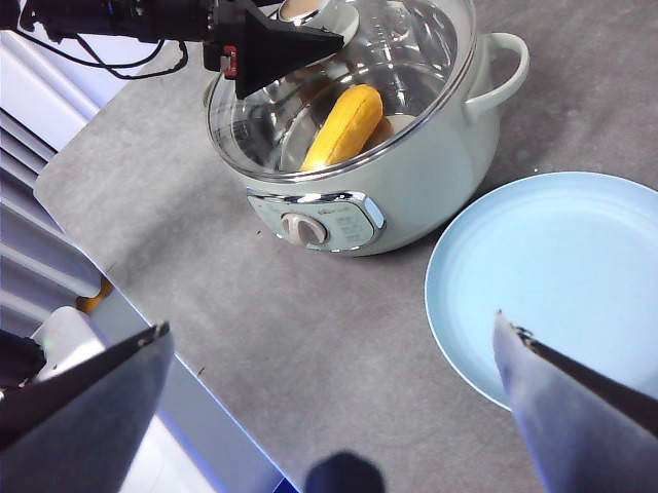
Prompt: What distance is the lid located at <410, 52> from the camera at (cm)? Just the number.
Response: 43.5

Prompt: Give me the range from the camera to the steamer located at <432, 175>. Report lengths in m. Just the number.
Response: 0.353

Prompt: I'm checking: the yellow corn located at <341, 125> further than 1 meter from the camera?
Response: no

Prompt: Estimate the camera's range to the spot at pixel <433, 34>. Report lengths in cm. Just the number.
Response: 40.1

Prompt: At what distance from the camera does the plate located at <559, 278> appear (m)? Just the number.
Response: 0.358

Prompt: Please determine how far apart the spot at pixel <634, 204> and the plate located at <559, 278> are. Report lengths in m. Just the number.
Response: 0.079

